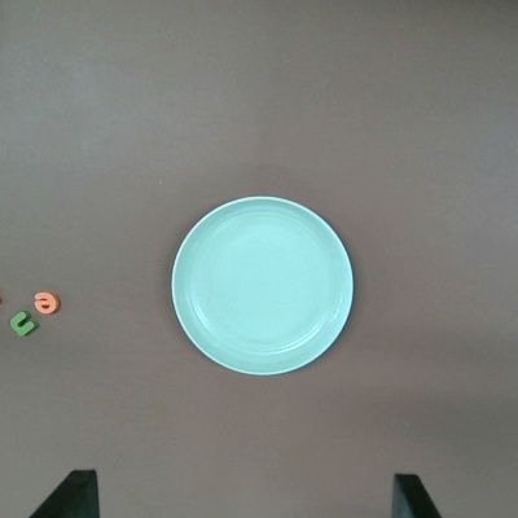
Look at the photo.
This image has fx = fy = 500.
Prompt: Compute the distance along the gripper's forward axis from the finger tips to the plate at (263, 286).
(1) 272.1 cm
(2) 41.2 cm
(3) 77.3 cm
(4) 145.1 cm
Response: (2) 41.2 cm

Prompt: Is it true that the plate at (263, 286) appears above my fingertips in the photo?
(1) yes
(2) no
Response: (1) yes

